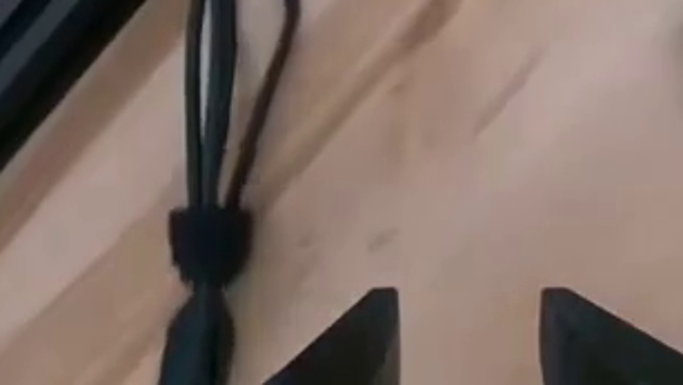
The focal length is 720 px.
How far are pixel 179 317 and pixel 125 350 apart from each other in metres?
0.022

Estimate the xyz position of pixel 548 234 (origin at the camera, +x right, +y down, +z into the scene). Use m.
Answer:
(0.050, 0.010, 0.168)

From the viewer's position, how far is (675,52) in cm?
16.5

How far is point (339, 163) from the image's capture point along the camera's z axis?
0.184 meters

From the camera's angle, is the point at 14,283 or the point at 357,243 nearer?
the point at 357,243

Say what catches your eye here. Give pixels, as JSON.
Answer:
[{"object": "black cable", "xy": [214, 216]}]

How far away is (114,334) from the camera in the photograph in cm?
19.4

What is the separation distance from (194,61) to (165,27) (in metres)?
0.019

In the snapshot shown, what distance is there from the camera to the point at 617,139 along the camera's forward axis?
0.166 m

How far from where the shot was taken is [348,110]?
185mm

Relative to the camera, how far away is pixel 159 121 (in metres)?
0.198

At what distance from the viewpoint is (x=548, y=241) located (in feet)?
0.551

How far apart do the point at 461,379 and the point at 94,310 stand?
0.098 meters

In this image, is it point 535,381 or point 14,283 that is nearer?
point 535,381

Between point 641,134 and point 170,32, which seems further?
point 170,32

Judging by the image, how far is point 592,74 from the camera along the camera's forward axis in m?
0.169

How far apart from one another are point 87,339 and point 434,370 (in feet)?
0.303

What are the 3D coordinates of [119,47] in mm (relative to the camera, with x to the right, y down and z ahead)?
(-60, -39, 203)
